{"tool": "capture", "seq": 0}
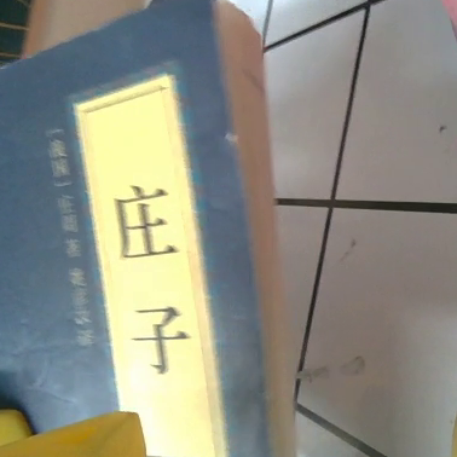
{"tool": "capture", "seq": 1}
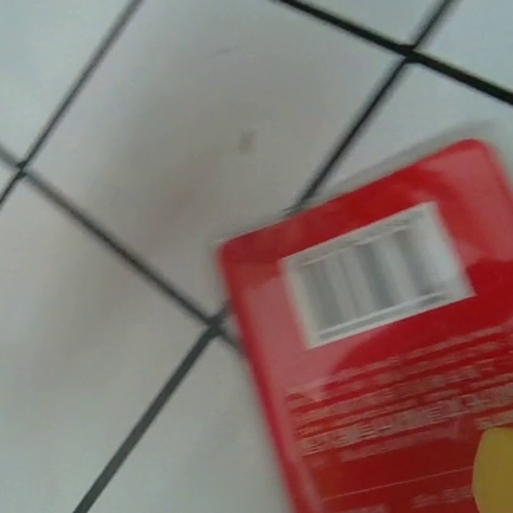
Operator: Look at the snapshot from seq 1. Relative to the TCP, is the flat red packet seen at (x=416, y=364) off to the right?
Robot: yes
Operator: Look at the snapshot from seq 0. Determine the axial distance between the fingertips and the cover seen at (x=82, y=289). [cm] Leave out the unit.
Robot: 3.4
